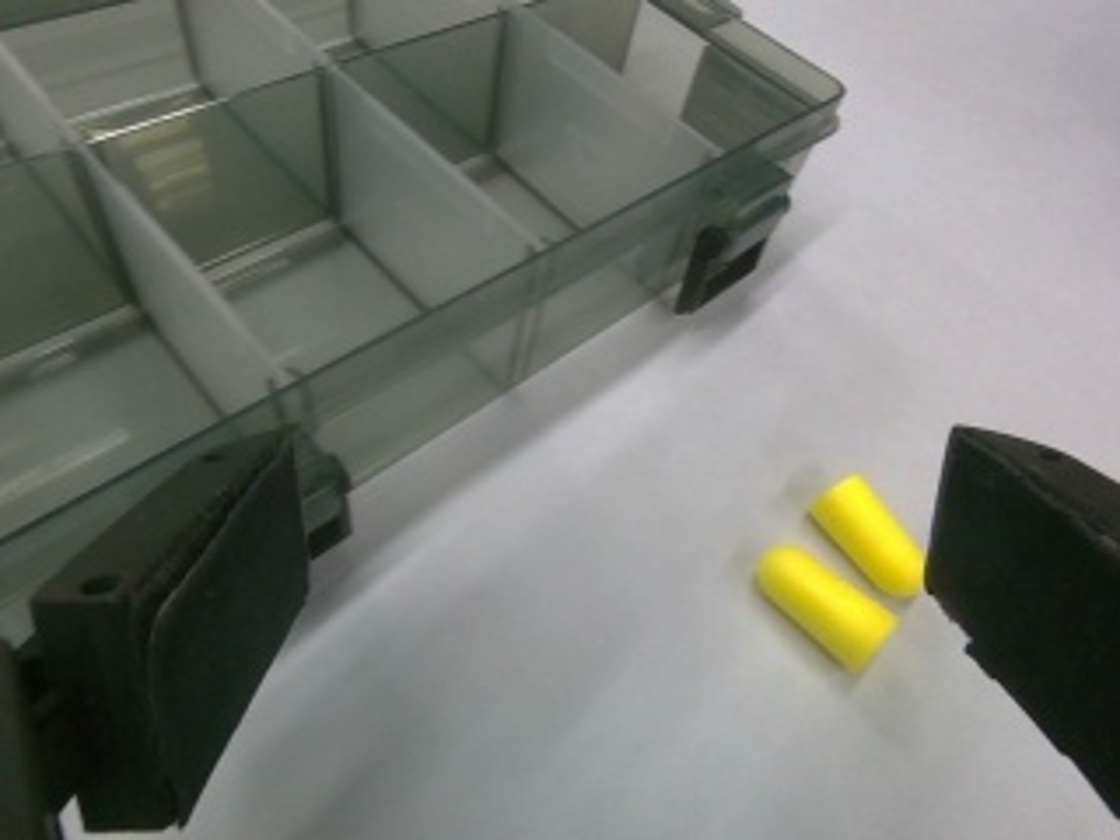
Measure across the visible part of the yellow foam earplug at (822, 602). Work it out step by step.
Real size ≈ 1.1 cm
Edge pixels: (803, 624), (842, 580)
Size in pixels = √((842 - 803)² + (624 - 580)²) = 59 px
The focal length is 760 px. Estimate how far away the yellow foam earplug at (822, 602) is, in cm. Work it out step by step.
Distance from the camera = focal length × real size / size in pixels = 760 × 1.1 / 59 = 14.2 cm
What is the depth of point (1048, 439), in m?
0.182
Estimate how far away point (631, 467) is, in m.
0.157
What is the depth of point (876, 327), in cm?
19.3
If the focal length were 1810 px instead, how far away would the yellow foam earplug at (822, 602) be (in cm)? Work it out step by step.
Distance from the camera = focal length × real size / size in pixels = 1810 × 1.1 / 59 = 33.7 cm
